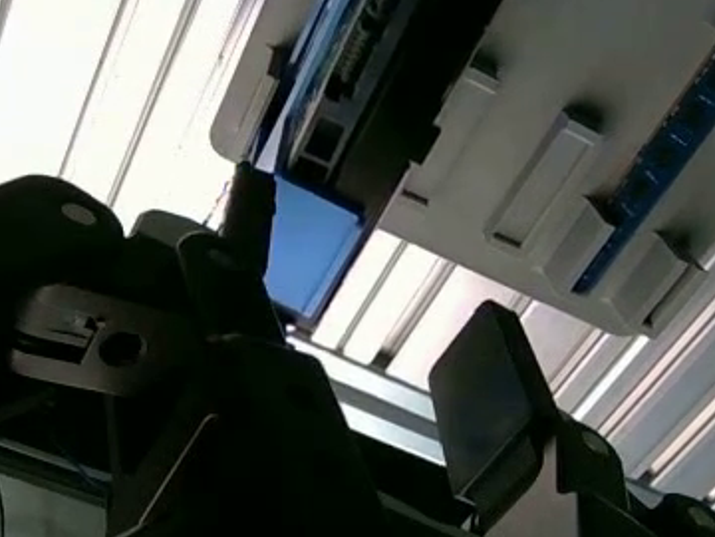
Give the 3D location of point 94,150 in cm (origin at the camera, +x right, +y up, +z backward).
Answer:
(-10.6, 4.7, -31.4)

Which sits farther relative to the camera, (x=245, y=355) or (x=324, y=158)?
(x=324, y=158)

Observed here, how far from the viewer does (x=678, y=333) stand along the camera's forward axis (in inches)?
14.40

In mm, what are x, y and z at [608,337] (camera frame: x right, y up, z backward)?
(114, -32, -365)

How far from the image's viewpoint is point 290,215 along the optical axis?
0.546ft

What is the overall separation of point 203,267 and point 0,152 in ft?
0.78

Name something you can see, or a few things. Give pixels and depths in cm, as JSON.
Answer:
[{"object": "disk", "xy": [404, 24], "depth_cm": 14.9}]

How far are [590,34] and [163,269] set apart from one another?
228 millimetres

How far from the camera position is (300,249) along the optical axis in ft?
0.56

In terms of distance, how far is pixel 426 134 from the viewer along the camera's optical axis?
15.9 cm

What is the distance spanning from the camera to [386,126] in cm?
15.8

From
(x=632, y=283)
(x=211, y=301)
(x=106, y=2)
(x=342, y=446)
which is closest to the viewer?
(x=342, y=446)

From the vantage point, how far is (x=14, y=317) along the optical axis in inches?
3.60

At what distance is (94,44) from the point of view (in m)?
0.29

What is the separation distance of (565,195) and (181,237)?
22.7 cm

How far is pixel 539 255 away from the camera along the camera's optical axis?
13.02 inches

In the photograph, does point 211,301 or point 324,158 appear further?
point 324,158

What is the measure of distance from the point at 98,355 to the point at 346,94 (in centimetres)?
7.8
